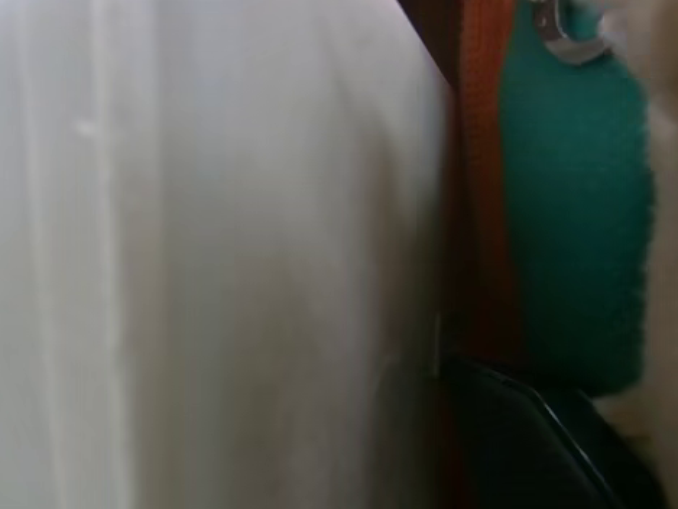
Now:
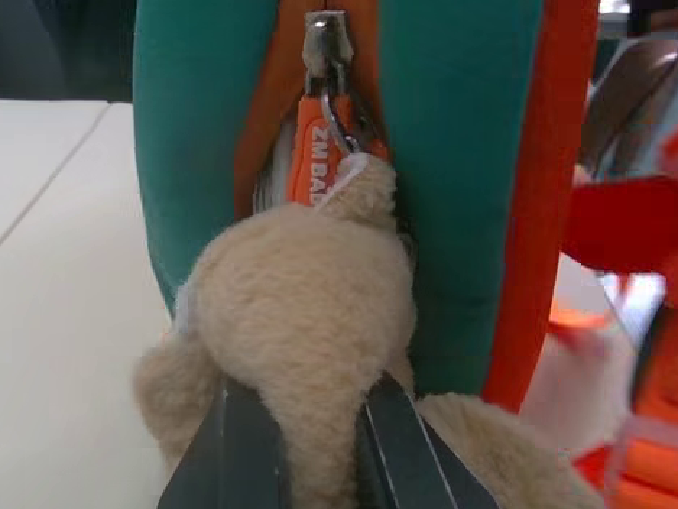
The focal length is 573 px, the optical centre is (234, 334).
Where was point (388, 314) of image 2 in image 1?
moved
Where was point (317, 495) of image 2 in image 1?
moved
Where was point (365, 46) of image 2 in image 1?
moved
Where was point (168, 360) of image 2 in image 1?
moved
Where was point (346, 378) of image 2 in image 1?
moved
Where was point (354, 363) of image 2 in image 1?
moved
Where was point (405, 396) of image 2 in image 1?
on the gripper
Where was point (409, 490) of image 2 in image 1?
on the gripper
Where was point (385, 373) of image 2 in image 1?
on the gripper
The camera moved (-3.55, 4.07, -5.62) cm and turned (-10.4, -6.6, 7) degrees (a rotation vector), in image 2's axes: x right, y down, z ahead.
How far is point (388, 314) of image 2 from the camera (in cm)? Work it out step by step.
In image 1: it moved, so can't triangulate
Estimated depth ≈ 8.1 cm
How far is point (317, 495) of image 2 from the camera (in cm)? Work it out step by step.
In image 1: it moved, so can't triangulate
Estimated depth ≈ 6.8 cm
